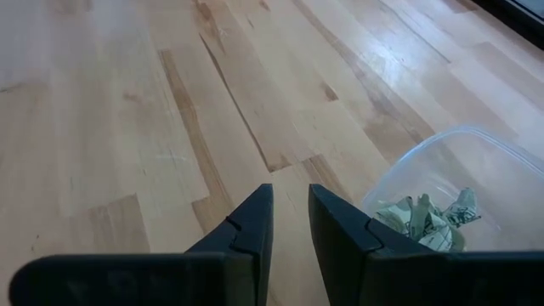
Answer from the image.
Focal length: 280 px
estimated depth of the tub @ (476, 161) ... 0.219 m
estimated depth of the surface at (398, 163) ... 0.211 m
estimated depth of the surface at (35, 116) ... 0.204 m
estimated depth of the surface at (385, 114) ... 0.238 m
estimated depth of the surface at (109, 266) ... 0.035 m
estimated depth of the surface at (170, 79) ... 0.237 m
